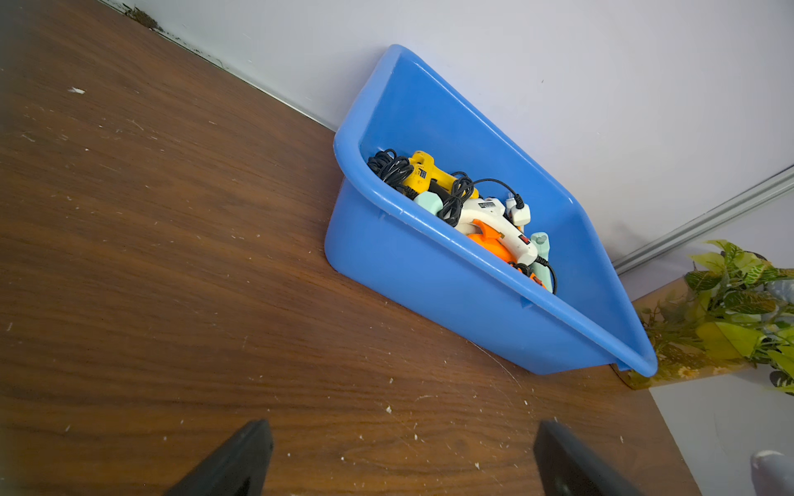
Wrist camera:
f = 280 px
**Question:** Which way must you shift to be aligned with the yellow glue gun: left or right?
**Answer:** right

**Question:** how far is the yellow glue gun in front of gripper along the direction its pointing
I need it in cm. Just the number.
**Answer:** 32.1

**Question:** in my own camera frame should I move up or down so I'm pointing straight at the yellow glue gun
**Answer:** up

